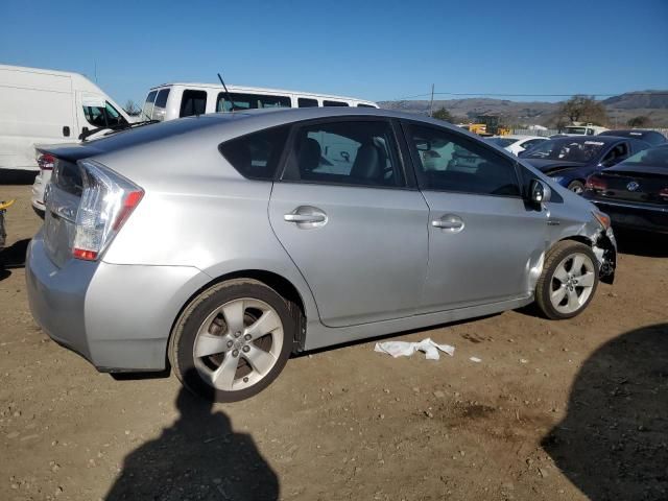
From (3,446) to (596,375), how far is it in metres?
3.44

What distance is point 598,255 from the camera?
4.57 m

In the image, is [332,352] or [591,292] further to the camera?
[591,292]

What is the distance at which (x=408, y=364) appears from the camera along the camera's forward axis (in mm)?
3453

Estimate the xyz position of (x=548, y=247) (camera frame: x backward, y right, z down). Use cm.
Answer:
(-400, 165, -2)

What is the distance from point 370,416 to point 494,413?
71 cm

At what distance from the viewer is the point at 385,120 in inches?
130

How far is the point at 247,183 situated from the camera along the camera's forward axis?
2.70 meters

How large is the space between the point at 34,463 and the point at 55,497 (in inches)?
10.6

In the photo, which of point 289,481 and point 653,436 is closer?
point 289,481

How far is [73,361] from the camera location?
10.6 ft

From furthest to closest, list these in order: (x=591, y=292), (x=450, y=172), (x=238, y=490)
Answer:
1. (x=591, y=292)
2. (x=450, y=172)
3. (x=238, y=490)

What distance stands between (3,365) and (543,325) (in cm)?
388

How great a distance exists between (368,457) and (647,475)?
1.30 meters

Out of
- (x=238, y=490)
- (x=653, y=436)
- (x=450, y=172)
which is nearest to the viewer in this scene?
(x=238, y=490)

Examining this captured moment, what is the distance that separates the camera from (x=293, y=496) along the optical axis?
223 centimetres

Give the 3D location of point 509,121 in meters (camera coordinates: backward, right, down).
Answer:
(-65.94, 22.37, -16.40)

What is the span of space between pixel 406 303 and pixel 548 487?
4.32 feet

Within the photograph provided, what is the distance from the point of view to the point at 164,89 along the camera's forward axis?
30.9 ft

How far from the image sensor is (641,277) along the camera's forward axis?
5738 millimetres

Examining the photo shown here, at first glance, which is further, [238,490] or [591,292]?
[591,292]

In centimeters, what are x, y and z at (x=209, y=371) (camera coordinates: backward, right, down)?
(-277, -67, 65)

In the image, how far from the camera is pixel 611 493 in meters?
2.30
